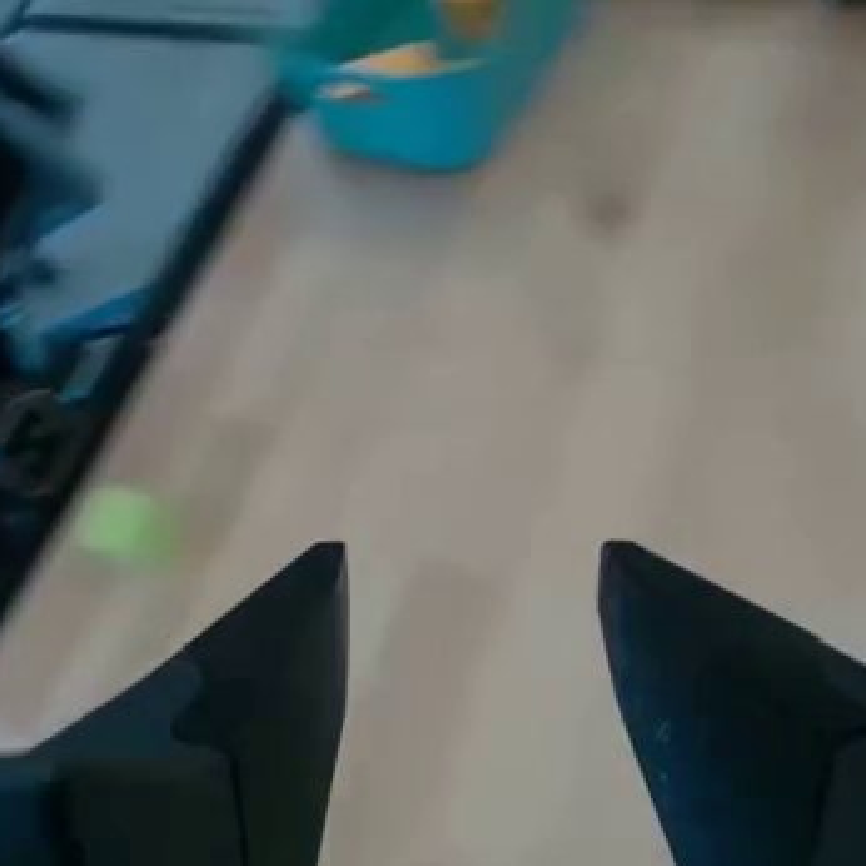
Input: how much left or right till im lined up with the lone green block at [123, 521]
Tell me briefly.
Output: Estimate: 5.7 inches left.
Input: how far is the lone green block at [123, 521] in front of gripper along the direction its pointing
Tell me briefly.
Output: I'd say 9.7 inches.
